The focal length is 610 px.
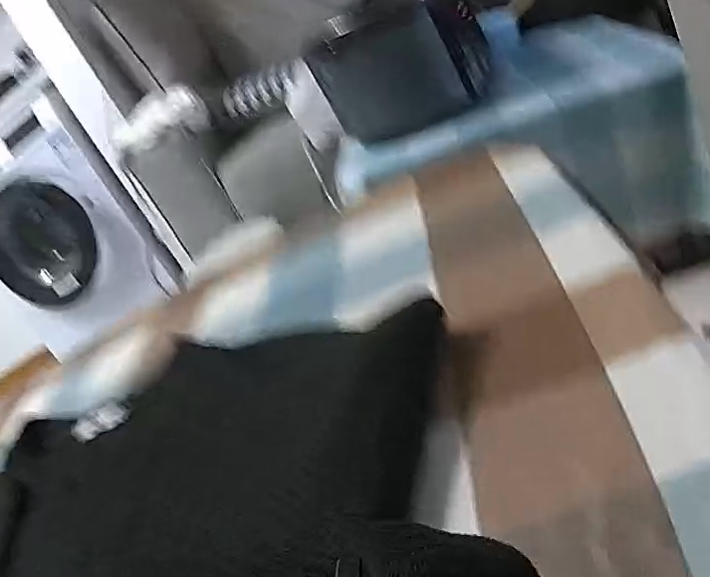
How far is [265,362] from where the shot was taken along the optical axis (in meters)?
0.35

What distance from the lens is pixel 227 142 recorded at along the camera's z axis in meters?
1.72

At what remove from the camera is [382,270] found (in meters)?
0.40

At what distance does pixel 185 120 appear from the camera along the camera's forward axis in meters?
1.55

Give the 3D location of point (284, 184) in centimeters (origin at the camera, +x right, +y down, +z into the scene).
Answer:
(-18.2, -27.5, 157.8)

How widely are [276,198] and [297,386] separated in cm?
134.4

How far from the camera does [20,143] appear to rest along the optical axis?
1.77 m

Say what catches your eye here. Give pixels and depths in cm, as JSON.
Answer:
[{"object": "cloth", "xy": [628, 442], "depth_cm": 19.8}, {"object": "garment", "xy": [190, 501], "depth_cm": 27.0}]

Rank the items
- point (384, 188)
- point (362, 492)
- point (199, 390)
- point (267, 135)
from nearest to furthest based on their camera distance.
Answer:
point (362, 492) → point (199, 390) → point (384, 188) → point (267, 135)

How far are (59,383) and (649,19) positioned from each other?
1.42 m

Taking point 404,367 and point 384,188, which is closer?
point 404,367

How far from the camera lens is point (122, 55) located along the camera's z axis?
1.74 metres

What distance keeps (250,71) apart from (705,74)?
6.051 ft

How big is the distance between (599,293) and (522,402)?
0.07 meters

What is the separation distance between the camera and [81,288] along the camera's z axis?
193.8cm

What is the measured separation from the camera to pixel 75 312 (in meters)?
2.09

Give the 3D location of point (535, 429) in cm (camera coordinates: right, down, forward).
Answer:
(7.0, 5.3, 22.4)

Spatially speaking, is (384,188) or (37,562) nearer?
(37,562)
